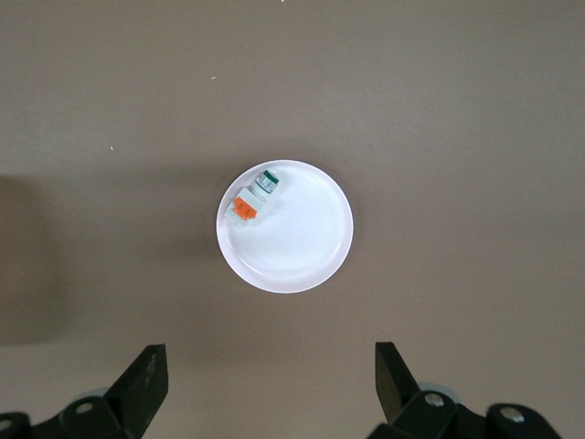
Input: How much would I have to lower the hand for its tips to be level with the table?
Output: 33.3 cm
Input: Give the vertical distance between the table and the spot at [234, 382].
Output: 0.0 cm
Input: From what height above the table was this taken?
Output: 48.0 cm
